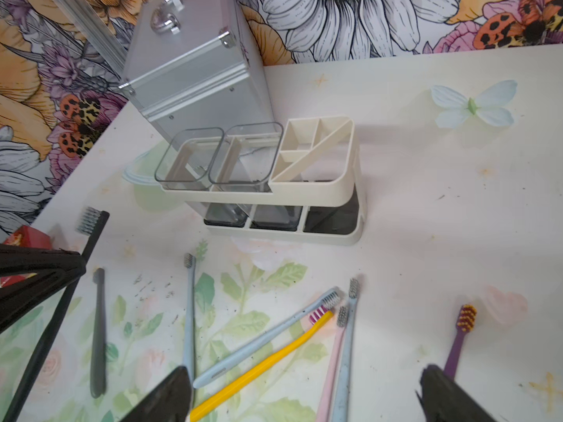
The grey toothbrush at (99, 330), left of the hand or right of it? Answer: Left
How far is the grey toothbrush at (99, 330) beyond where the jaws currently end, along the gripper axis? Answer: Roughly 0.203 m
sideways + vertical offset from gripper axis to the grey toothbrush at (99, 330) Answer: Left 0.291 m, down 0.198 m
